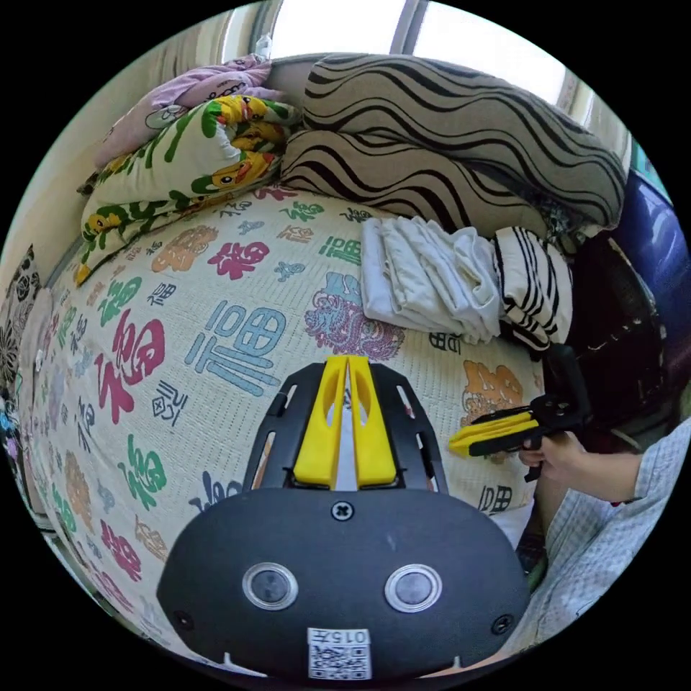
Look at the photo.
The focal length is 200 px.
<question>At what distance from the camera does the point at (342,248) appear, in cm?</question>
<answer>56.2cm</answer>
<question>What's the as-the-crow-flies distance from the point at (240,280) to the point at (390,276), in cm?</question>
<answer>38.4cm</answer>
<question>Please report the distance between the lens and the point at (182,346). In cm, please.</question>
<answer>36.7cm</answer>
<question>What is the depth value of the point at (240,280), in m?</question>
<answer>0.462m</answer>
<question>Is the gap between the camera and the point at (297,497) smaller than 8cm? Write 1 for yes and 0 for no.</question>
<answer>1</answer>
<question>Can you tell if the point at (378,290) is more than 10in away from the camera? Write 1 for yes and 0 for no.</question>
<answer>1</answer>
